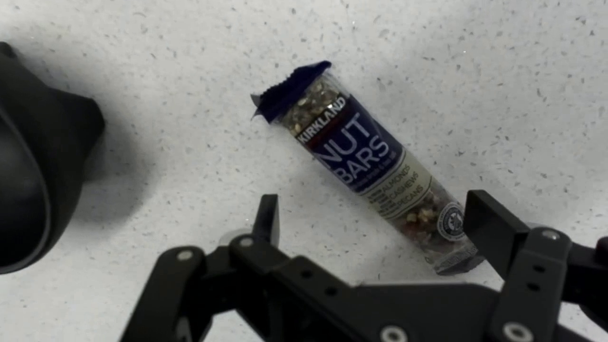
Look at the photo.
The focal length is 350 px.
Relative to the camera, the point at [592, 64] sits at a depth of 6in.
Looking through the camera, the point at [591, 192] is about 7in away.
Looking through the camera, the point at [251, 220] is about 8in away.
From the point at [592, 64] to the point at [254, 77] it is 6in.
